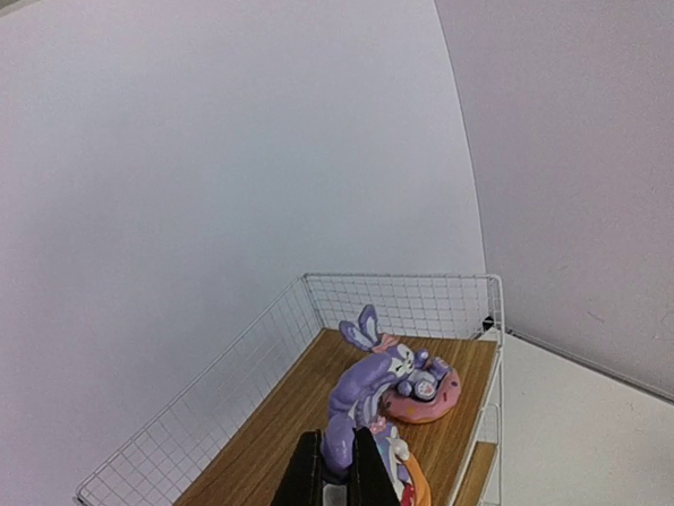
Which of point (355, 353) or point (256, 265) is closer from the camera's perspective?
point (355, 353)

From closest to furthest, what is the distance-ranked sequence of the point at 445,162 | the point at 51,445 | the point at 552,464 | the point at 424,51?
the point at 51,445 < the point at 552,464 < the point at 424,51 < the point at 445,162

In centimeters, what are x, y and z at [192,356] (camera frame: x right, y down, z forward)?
(-22.5, 16.0, 55.7)

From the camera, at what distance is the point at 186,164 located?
0.49 m

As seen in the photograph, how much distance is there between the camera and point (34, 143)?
370 mm

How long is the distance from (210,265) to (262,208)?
0.12m

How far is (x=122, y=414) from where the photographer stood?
0.51 m

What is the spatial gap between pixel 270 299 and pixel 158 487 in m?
0.42

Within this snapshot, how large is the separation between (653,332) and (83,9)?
3.546 ft

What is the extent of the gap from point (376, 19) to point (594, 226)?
21.93 inches

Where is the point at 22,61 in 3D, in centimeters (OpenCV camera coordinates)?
(-39.8, -24.0, 33.1)

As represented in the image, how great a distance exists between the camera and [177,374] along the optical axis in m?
0.55

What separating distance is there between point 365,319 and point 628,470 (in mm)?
605

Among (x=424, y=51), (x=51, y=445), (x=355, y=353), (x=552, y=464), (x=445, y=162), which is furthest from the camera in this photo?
(x=445, y=162)

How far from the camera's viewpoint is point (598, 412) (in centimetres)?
59.0

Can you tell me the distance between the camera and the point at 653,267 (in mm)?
536

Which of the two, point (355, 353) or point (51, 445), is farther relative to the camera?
point (51, 445)

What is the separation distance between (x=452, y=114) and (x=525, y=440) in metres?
0.67

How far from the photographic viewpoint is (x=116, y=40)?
1.299 ft

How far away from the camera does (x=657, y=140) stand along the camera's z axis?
448mm

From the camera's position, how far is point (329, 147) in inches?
24.09

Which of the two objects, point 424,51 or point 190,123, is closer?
point 190,123

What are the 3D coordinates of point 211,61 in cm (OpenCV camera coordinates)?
(-17.6, -26.8, 47.6)
